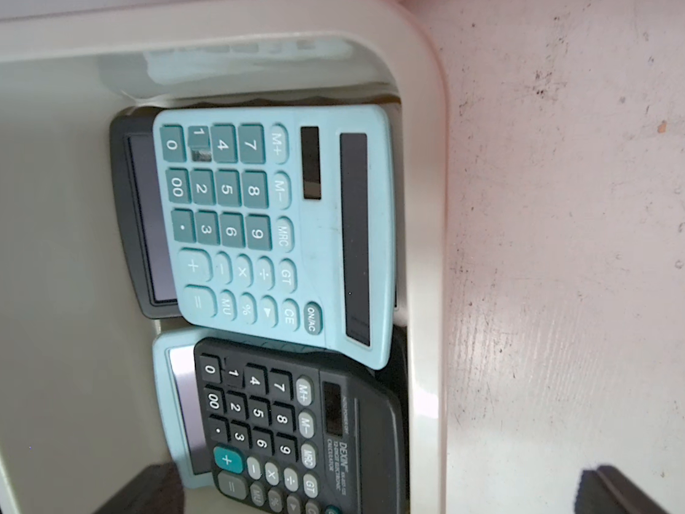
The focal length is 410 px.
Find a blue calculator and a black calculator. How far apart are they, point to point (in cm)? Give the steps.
Blue calculator: at (278, 185), depth: about 20.1 cm
Black calculator: at (282, 423), depth: about 25.4 cm
Gap across the image: about 12.8 cm
Depth gap = 25.4 - 20.1 = 5.3 cm
Straight-line distance = sqrt(gap across the image^2 + depth gap^2) = sqrt(12.8^2 + 5.3^2) = 13.9 cm
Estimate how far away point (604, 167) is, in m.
0.244
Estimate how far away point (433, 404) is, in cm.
14.7
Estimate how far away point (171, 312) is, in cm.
24.9
